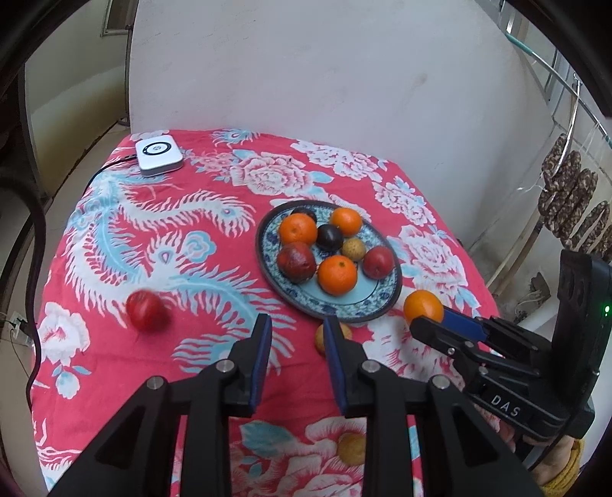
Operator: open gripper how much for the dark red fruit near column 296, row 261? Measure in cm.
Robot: Width-wise, the dark red fruit near column 296, row 261 comes in at 2.9 cm.
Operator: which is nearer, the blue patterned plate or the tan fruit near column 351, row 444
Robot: Between the tan fruit near column 351, row 444 and the blue patterned plate, the nearer to the camera turns out to be the tan fruit.
